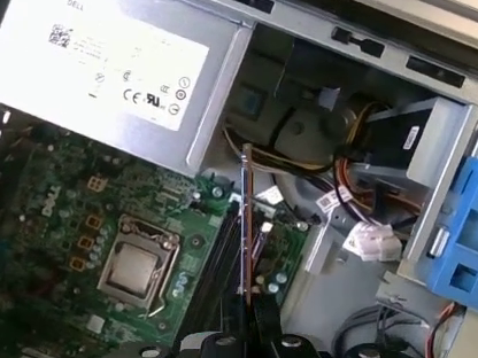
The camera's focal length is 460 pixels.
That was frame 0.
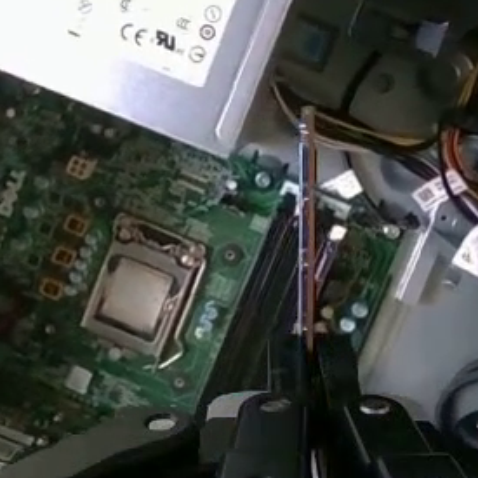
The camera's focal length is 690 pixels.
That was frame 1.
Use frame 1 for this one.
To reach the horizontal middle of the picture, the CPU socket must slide right.
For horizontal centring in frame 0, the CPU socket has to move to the right.
